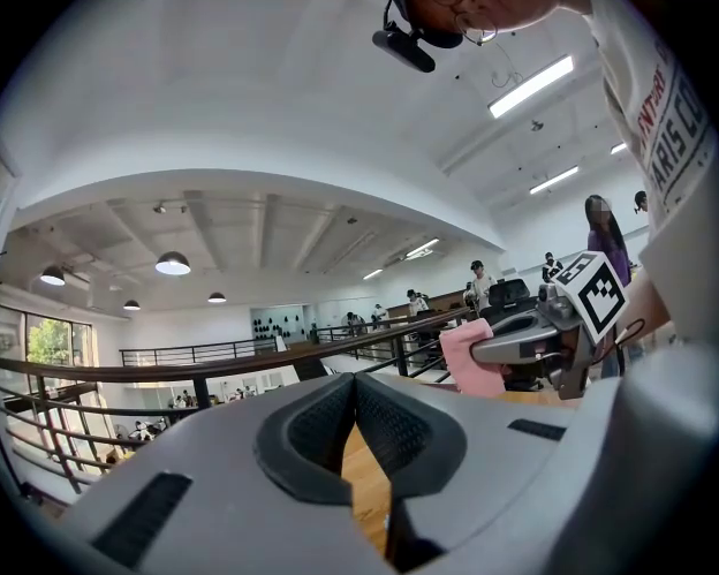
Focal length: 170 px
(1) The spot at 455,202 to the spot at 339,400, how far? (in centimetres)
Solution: 329.2 cm
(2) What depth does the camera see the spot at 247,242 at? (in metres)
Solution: 3.799 m
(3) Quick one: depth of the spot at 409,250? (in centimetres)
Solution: 510.8 cm
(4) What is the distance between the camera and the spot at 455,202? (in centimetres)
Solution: 254.1 cm
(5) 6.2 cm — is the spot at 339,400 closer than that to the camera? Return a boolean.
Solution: False
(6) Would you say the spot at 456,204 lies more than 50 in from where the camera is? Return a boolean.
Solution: True
